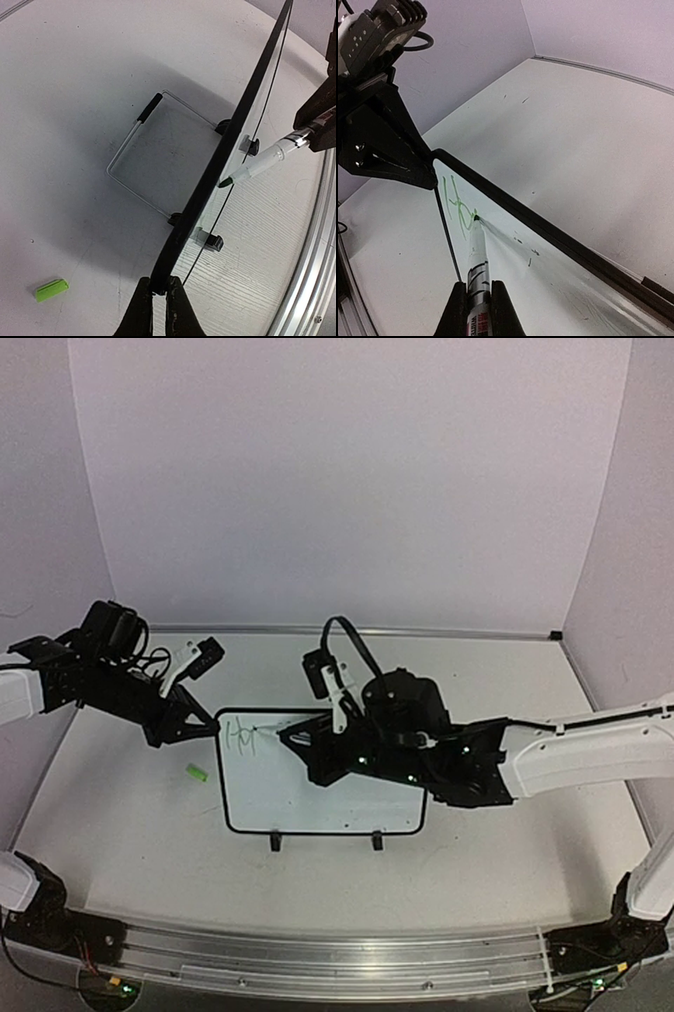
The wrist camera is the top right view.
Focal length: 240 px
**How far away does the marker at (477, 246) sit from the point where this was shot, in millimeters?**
~114 millimeters

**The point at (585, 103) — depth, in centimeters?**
~49 centimeters

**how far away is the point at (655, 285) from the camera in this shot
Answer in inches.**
~9 inches

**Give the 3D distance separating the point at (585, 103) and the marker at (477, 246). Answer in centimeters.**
~45 centimeters

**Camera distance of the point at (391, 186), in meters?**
~0.48 meters

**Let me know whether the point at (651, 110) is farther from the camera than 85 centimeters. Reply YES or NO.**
NO

